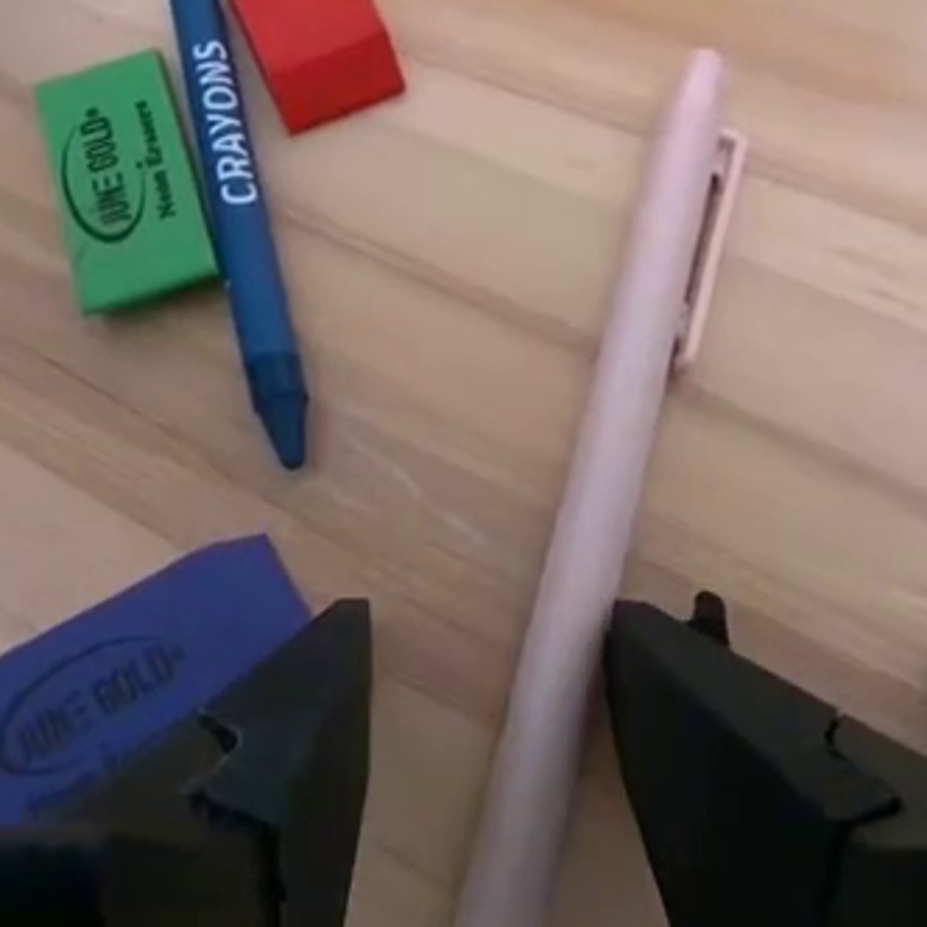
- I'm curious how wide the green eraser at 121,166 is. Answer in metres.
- ~0.02 metres
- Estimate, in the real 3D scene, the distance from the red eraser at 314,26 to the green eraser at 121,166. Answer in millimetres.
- ~37 millimetres
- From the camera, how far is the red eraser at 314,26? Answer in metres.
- ~0.14 metres
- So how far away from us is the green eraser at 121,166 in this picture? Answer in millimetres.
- ~134 millimetres
